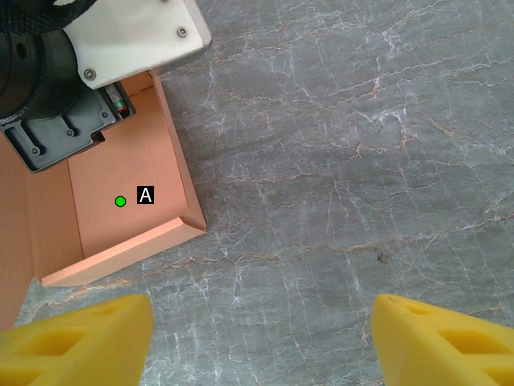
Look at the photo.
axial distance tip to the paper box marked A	0.151m
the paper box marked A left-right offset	left by 0.111m
